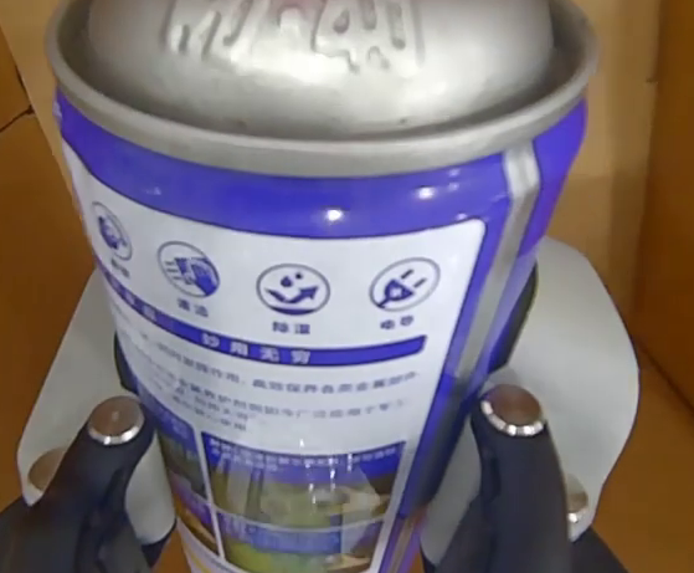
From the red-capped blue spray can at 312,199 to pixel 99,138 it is 0.9 inches.
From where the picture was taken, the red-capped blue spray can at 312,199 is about 2.2 inches away.
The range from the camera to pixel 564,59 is 2.8 inches.
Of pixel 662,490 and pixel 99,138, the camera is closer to pixel 99,138.
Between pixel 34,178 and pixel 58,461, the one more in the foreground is pixel 58,461.
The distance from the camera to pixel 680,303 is 9.3 inches.
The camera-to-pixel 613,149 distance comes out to 9.1 inches.
